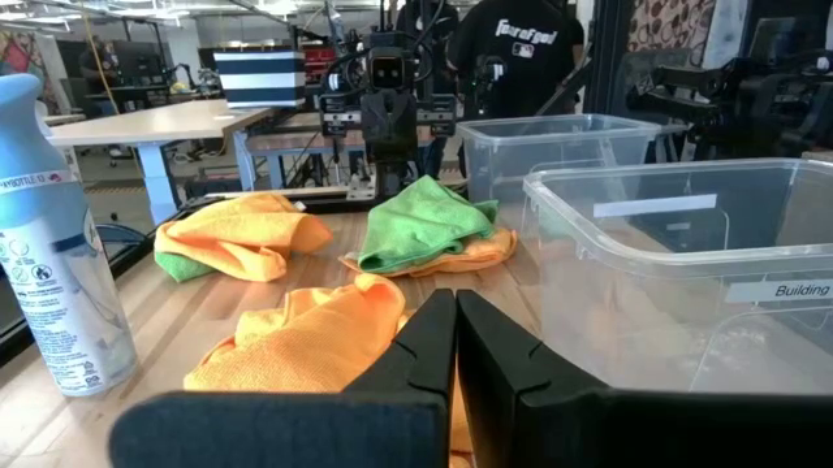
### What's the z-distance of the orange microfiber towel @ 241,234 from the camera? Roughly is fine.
543 mm or so.

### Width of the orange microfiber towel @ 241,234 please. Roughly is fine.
Just about 173 mm.

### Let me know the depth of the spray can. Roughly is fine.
Approximately 300 mm.

